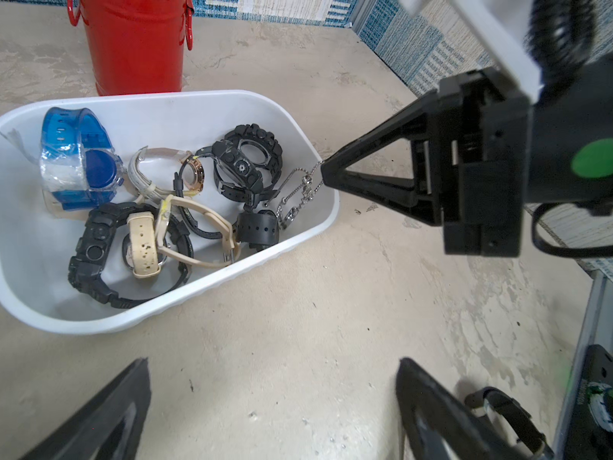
<question>How far does the camera sit from point <165, 48>?</question>
<answer>0.225 m.</answer>
<question>How much distance lies between point <64, 383> and point <518, 76>, point to point?</question>
<answer>0.280 m.</answer>
<question>Distance of point <316, 441> from the lens?</question>
<answer>0.198 m.</answer>
<question>Give me the range from the camera to point <64, 383>.</question>
<answer>0.145 m.</answer>
<question>Tell me how far into the scene point <278, 377> sits, measured from the camera.</question>
<answer>0.205 m.</answer>
<question>what is distance of point <518, 76> to the camera</question>
<answer>0.112 m.</answer>
<question>Is the separation between point <95, 124> and the camera under 0.3 m?</question>
<answer>Yes.</answer>
<question>Where along the depth axis is point <12, 113>, counting from the camera?</question>
<answer>0.141 m.</answer>
